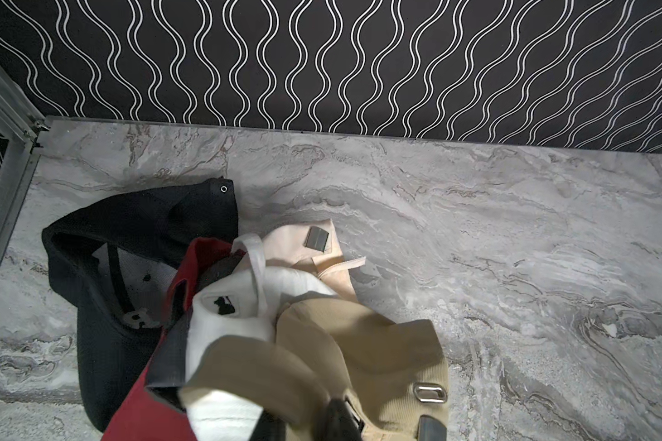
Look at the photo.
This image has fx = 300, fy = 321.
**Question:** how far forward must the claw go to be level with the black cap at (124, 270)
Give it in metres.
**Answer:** About 0.258 metres

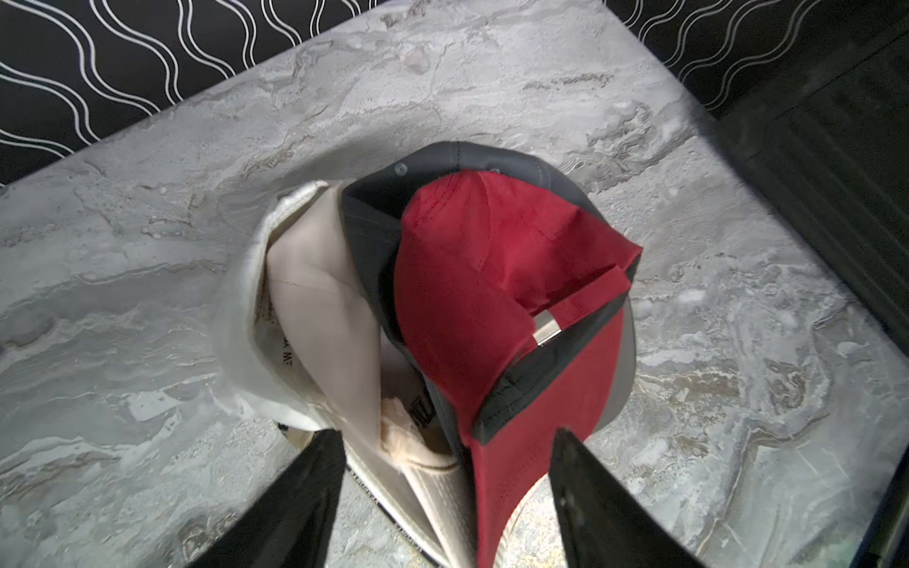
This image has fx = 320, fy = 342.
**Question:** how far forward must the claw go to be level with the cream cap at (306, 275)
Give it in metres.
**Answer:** About 0.081 metres

